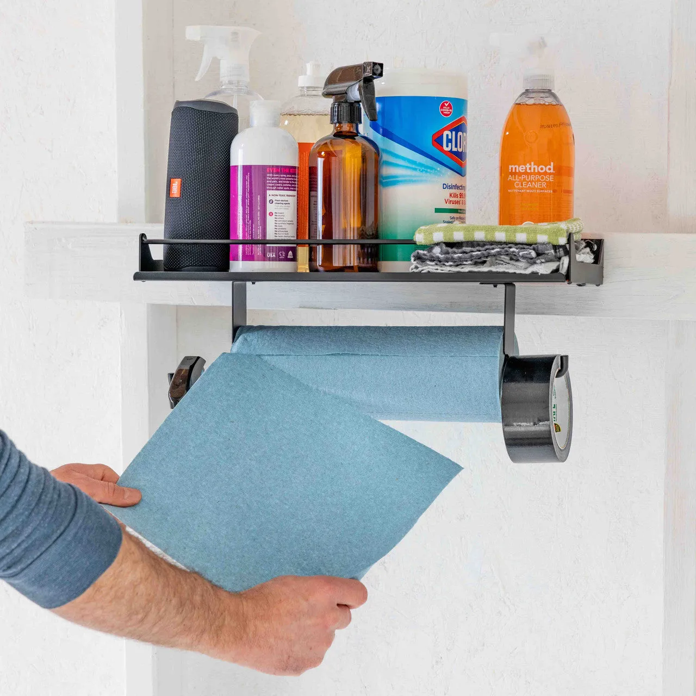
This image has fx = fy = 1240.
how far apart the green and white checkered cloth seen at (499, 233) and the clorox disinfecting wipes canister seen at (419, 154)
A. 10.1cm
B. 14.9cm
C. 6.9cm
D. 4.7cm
B.

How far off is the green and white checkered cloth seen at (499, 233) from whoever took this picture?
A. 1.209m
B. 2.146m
A.

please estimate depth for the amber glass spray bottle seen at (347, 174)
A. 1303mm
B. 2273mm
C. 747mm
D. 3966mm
A.

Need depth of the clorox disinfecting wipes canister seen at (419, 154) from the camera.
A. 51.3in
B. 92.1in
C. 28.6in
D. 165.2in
A.

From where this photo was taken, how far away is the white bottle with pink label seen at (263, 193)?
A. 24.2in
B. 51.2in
B.

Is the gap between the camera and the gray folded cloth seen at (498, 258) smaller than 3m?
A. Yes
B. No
A.

